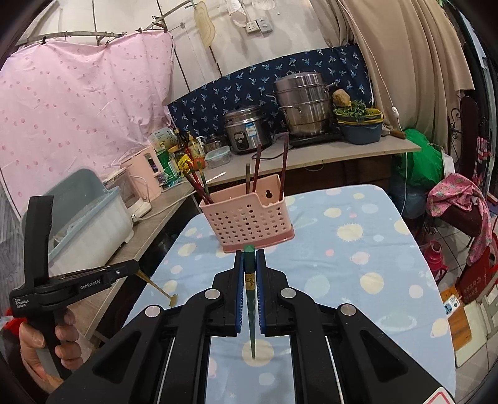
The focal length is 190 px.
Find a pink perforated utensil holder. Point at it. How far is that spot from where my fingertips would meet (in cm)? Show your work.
Where the fingertips would meet: at (251, 261), depth ≈ 12.9 cm
Pink perforated utensil holder: at (241, 219), depth ≈ 42.4 cm
Ahead = object depth − fingertip depth = 42.4 − 12.9 = 29.5 cm
Right of the fingertips ≈ -2.1 cm
Down from the fingertips ≈ -1.3 cm
Straight-line distance = √(ahead² + right² + down²) = √(29.5² + (-2.1)² + (-1.3)²) = 29.6 cm
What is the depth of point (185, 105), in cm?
122.8
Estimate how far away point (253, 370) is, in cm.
21.8
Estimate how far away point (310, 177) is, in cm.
86.7
